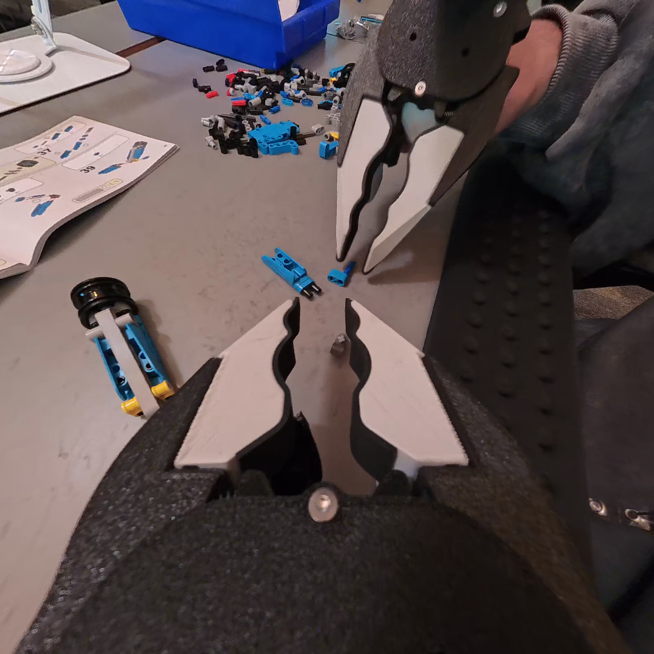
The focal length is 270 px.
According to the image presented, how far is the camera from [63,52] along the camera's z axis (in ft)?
1.223

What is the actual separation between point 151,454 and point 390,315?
0.587 feet

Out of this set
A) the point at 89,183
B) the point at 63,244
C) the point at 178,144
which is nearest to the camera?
the point at 63,244

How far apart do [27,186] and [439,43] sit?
326mm

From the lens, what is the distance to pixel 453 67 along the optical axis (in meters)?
0.149

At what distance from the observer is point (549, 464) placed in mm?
149

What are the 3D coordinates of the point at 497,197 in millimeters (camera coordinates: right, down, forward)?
(167, -126, 269)

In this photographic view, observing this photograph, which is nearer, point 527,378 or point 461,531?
point 461,531

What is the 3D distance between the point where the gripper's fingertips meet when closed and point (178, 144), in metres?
0.286

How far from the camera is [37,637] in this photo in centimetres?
4.0

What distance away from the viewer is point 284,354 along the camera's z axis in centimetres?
9.9

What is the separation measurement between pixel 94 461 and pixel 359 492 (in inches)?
5.77

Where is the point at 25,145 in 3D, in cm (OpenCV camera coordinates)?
(-29.5, -17.8, 26.9)

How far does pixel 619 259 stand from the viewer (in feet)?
0.894

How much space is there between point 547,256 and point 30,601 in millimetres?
382

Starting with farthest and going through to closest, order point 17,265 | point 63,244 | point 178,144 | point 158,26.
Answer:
point 158,26, point 178,144, point 63,244, point 17,265

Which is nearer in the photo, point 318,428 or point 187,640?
point 187,640

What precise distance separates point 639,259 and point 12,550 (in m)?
0.503

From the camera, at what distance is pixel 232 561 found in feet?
0.146

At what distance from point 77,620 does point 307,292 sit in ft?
0.609

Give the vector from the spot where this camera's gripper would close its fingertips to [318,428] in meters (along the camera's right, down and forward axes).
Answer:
(-0.005, 0.077, 0.015)

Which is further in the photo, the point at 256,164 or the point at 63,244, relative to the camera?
the point at 256,164

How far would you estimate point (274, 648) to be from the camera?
3.7 centimetres

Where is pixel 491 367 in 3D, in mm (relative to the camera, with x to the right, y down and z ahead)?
(105, 26, 176)

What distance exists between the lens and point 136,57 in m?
0.392

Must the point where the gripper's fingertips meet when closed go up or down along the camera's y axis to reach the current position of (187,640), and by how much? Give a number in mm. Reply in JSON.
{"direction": "down", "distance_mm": 57}

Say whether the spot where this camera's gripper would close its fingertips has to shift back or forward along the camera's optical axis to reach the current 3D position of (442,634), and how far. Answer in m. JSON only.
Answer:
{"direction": "back", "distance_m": 0.115}
